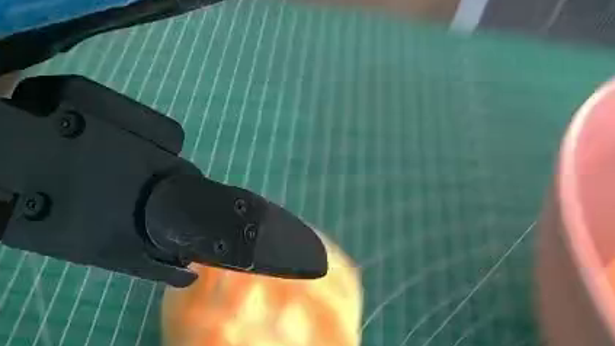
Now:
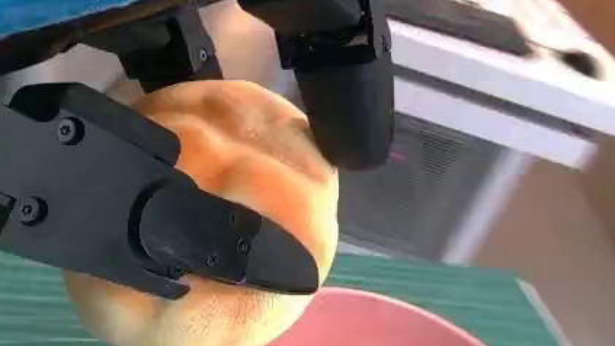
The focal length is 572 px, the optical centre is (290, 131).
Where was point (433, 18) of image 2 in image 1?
out of view
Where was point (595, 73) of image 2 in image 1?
out of view
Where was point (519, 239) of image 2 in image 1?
out of view
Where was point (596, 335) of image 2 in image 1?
out of view
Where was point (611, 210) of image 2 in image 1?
out of view
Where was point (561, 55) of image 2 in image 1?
out of view
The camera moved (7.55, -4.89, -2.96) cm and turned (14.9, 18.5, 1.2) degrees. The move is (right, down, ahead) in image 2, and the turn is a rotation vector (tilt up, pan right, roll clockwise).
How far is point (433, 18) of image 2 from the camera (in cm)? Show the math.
Match in image 1: out of view, so can't triangulate
Depth by eye ≈ 96.5 cm
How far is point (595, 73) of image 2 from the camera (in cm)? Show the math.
Match in image 1: out of view, so can't triangulate
Depth by eye ≈ 104.2 cm
